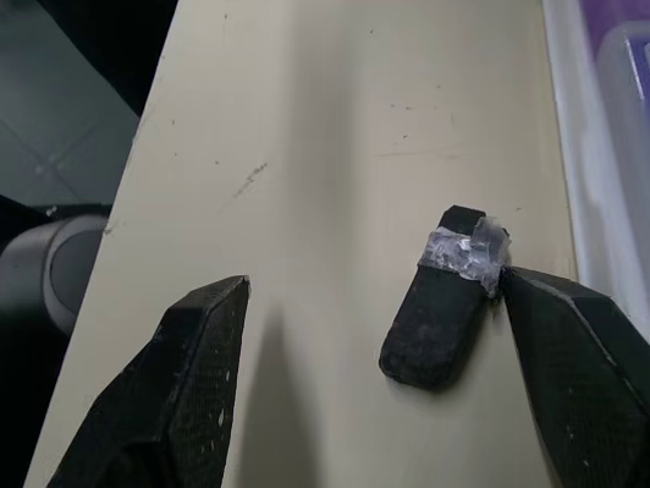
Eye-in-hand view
<question>Determine whether the spot at pixel <264, 314> is positioned farther from the camera than the spot at pixel <214, 47>. Yes or no?</question>
<answer>no</answer>
<question>in the picture how much farther away the spot at pixel <229, 174> is than the spot at pixel <573, 171>
Tell me briefly.</question>
<answer>Roughly 3.7 centimetres.</answer>
<question>Work out how far the spot at pixel <524, 302> is from the camera's viewpoint. Tell me briefly.</question>
<answer>9.2 centimetres or so.</answer>
<question>The spot at pixel <86, 454> — depth? Tell me briefly.</question>
<answer>It's 5.9 centimetres away.</answer>
<question>Checking: how far is the spot at pixel <180, 396> from my camera right now? Tell me briefly.</question>
<answer>The camera is 6.4 centimetres from the spot at pixel <180, 396>.</answer>
<question>How far off is the spot at pixel <180, 396> from the spot at pixel <524, 302>? Tell me briefly.</question>
<answer>They're about 6.5 centimetres apart.</answer>
